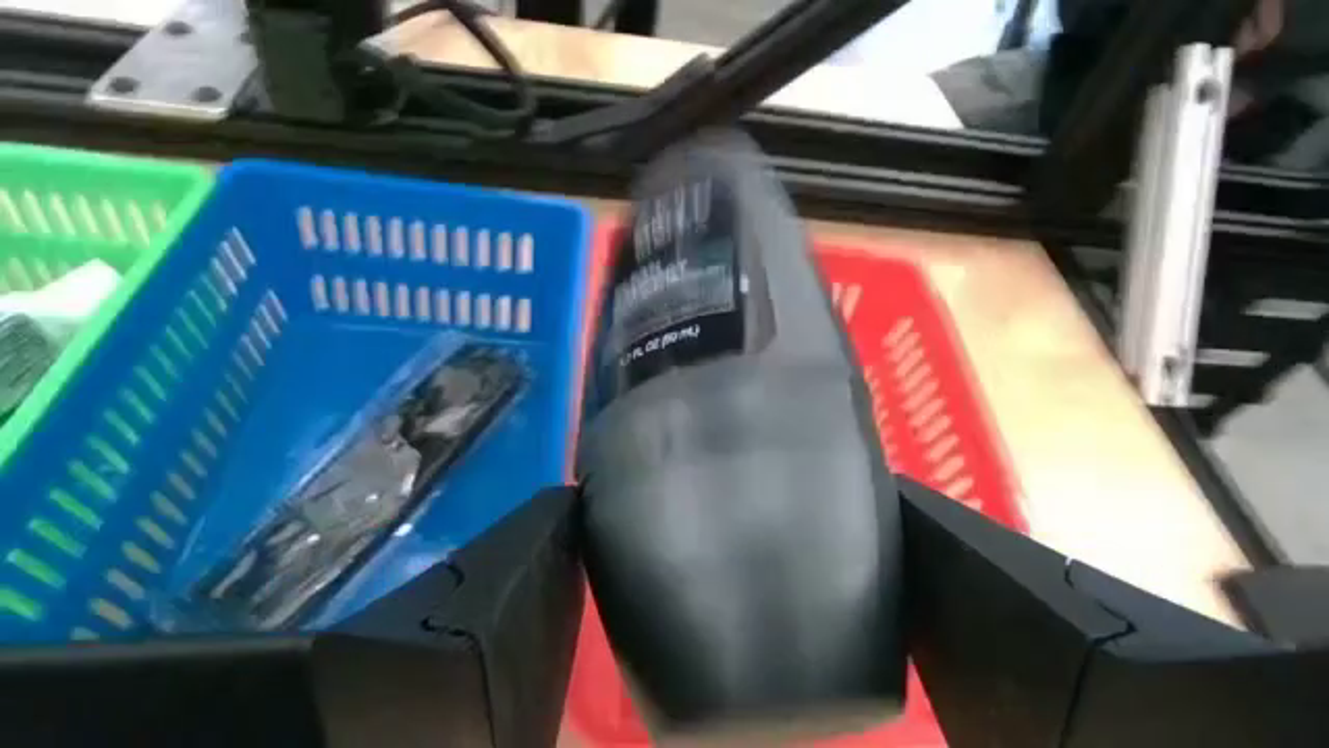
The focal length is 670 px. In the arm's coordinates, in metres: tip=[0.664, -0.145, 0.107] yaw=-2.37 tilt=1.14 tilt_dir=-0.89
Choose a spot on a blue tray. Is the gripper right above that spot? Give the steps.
Blue tray: pixel (252, 356)
Where the gripper would land: (732, 498)
Error right in the picture ~ -0.131 m
Error up in the picture ~ 0.091 m
Picture right, in the arm's axes = (cos(yaw), sin(yaw)) = (cos(-2.37), sin(-2.37)) = (-0.717, -0.697)
Picture up, in the arm's axes = (-sin(yaw), cos(yaw)) = (0.697, -0.717)
Move = error right * picture right + error up * picture up = -0.131 * (-0.717, -0.697) + 0.091 * (0.697, -0.717) = (0.157, 0.026) m
Goal = tip + move = (0.664, -0.145) + (0.157, 0.026) = (0.821, -0.119) m
Length of the move = sqrt(0.157**2 + 0.026**2) = 0.159 m
Lined up (within 0.02 m)? 0.159 >= 0.02, so no
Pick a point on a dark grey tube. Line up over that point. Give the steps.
Dark grey tube: pixel (715, 416)
Where the gripper would land: (732, 498)
Error right in the picture ~ -0.008 m
Error up in the picture ~ -0.004 m
Picture right, in the arm's axes = (cos(yaw), sin(yaw)) = (cos(-2.37), sin(-2.37)) = (-0.717, -0.697)
Picture up, in the arm's axes = (-sin(yaw), cos(yaw)) = (0.697, -0.717)
Move = error right * picture right + error up * picture up = -0.008 * (-0.717, -0.697) + (-0.004) * (0.697, -0.717) = (0.003, 0.008) m
Goal = tip + move = (0.664, -0.145) + (0.003, 0.008) = (0.667, -0.137) m
Length of the move = sqrt(0.003**2 + 0.008**2) = 0.009 m
Lined up to begin with (within 0.02 m)? 0.009 < 0.02, so yes
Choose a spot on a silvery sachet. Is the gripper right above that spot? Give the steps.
Silvery sachet: pixel (366, 489)
Where the gripper would land: (732, 498)
Error right in the picture ~ -0.084 m
Error up in the picture ~ 0.051 m
Picture right, in the arm's axes = (cos(yaw), sin(yaw)) = (cos(-2.37), sin(-2.37)) = (-0.717, -0.697)
Picture up, in the arm's axes = (-sin(yaw), cos(yaw)) = (0.697, -0.717)
Move = error right * picture right + error up * picture up = -0.084 * (-0.717, -0.697) + 0.051 * (0.697, -0.717) = (0.096, 0.022) m
Goal = tip + move = (0.664, -0.145) + (0.096, 0.022) = (0.760, -0.123) m
Length of the move = sqrt(0.096**2 + 0.022**2) = 0.098 m
Lined up (within 0.02 m)? 0.098 >= 0.02, so no
